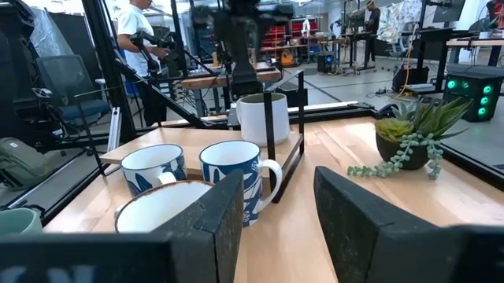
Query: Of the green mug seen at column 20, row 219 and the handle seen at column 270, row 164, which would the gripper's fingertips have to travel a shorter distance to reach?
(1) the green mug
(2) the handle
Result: 2
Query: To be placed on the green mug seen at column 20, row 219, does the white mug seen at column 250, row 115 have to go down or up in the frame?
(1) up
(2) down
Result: 2
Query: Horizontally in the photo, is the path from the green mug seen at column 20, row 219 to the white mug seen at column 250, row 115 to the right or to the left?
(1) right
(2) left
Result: 1
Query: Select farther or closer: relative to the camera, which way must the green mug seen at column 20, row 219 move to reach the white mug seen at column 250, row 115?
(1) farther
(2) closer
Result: 1
